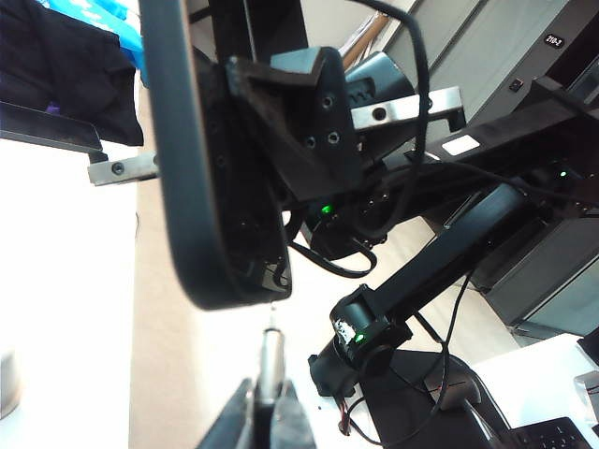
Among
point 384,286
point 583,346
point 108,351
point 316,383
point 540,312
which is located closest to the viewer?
point 108,351

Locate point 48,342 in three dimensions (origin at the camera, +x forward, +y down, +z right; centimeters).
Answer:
(40.5, 11.1, -24.6)

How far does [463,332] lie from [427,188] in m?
2.776

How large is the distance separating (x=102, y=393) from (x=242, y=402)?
376 millimetres

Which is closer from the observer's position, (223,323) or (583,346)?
(583,346)

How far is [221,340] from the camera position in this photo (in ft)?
5.356

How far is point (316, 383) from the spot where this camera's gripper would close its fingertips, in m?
0.481

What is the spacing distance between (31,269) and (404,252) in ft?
9.953

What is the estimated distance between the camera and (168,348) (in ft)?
4.847

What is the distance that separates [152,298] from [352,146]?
1.593 metres

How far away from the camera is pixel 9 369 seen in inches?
13.09

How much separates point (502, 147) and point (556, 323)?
3.787 meters

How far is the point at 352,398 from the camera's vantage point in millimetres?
559

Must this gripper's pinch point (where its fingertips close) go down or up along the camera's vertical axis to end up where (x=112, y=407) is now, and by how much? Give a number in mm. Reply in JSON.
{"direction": "down", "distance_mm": 128}

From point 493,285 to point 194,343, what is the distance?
2777 mm

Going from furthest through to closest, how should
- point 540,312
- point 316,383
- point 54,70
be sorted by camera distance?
point 540,312
point 54,70
point 316,383

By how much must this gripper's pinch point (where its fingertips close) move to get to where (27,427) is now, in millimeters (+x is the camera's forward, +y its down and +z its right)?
(246, 125, -216)

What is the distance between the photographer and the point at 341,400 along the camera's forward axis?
0.545 meters

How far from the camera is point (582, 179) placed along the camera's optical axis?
0.380 m

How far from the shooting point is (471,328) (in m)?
2.965

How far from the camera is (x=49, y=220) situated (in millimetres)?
523

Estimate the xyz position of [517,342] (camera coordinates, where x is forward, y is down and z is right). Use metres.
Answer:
(3.223, 0.885, 1.580)

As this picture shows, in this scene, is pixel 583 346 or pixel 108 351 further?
pixel 583 346

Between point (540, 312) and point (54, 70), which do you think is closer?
point (54, 70)

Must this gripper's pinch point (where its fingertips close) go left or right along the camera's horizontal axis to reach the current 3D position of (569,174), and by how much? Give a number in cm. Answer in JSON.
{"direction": "right", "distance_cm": 24.8}

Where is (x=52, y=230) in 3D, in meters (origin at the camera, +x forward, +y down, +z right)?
(0.515, 0.006, -0.307)

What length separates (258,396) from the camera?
0.086 metres
